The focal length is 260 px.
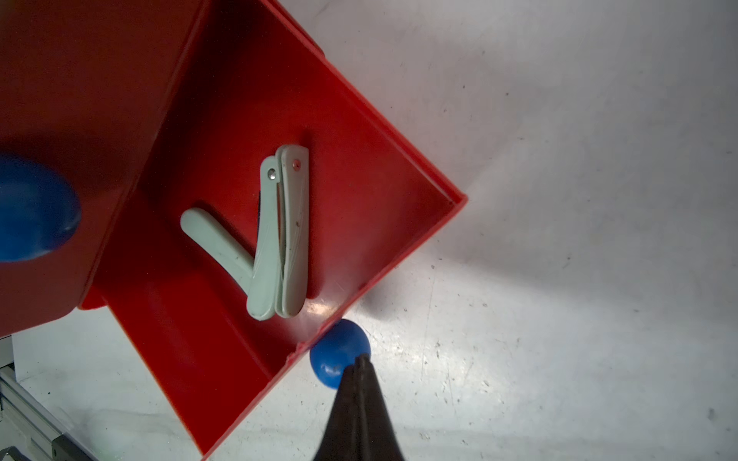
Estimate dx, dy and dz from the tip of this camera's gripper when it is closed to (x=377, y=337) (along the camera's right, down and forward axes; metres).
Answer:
(0.011, 0.011, 0.066)

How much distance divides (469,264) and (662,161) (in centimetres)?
8.5

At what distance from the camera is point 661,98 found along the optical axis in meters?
0.104

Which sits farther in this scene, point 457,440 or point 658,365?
point 457,440

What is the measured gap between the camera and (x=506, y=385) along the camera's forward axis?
0.446 ft

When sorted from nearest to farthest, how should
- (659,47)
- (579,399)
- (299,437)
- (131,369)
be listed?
(659,47) < (579,399) < (299,437) < (131,369)

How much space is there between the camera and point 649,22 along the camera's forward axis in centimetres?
10.3

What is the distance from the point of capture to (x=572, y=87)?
4.50 inches

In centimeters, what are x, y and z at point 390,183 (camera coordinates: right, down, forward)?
(1.7, -2.5, 14.4)

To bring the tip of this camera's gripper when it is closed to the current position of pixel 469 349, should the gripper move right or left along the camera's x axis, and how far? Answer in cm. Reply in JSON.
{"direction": "right", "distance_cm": 5.9}

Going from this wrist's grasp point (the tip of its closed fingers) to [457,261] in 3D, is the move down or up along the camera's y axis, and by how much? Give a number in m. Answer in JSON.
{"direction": "up", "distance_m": 0.035}

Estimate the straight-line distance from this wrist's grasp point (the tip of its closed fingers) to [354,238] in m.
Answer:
0.077

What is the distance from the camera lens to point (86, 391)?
320 millimetres

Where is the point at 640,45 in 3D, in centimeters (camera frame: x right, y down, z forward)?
(11.4, -7.0, 10.5)

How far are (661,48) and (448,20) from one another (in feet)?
0.282

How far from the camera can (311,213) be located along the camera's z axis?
165mm

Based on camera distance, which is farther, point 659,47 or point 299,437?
point 299,437

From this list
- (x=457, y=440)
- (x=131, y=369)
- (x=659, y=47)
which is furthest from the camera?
(x=131, y=369)

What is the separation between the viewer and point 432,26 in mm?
133

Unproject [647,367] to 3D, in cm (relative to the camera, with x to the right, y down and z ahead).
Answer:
(12.7, 5.6, 11.3)

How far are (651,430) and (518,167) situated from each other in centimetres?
12.4

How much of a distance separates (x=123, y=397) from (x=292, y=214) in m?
0.317

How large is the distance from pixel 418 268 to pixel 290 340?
0.104 m

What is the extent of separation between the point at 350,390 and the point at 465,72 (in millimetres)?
141

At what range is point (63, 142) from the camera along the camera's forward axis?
0.087m

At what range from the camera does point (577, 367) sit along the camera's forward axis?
4.85 inches

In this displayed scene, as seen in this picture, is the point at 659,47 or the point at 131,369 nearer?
the point at 659,47
